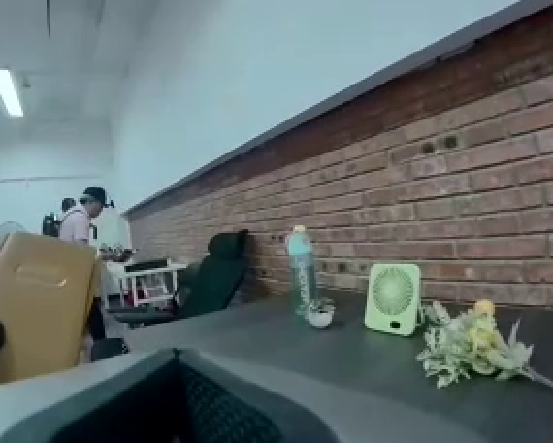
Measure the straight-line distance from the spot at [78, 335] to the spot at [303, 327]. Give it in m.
0.73 meters

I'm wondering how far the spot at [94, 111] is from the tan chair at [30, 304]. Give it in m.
4.93 meters

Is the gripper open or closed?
Can't tell from this view

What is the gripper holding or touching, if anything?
Nothing that can be clearly seen

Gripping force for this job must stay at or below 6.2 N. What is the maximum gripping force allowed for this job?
The maximum gripping force allowed is 6.2 N.

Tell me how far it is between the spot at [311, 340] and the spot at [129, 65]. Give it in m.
3.63 meters

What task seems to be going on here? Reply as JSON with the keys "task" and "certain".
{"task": "possibly handling items on a dark tabletop", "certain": false}

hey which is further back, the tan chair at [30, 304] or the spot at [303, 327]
the spot at [303, 327]

